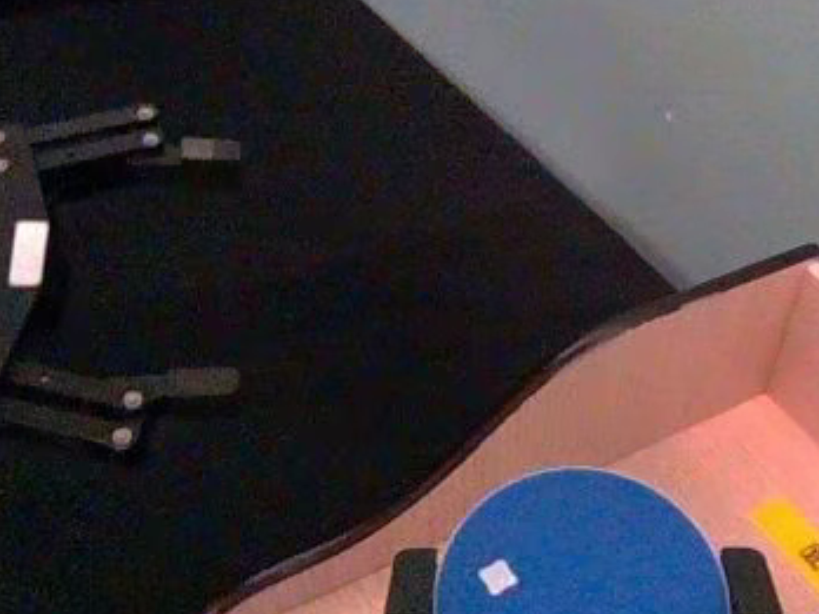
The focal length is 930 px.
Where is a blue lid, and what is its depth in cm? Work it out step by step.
Position in the image: (580, 586)
Edge pixels: (436, 609), (728, 609)
Apparent size = 728 − 436 = 292 px
Physical size ≈ 4.7 cm
Distance = focal length × physical size / apparent size = 930 × 4.7 / 292 = 15.0 cm
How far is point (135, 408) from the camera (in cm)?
24.0
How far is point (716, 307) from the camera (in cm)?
25.3
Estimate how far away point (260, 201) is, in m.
0.504
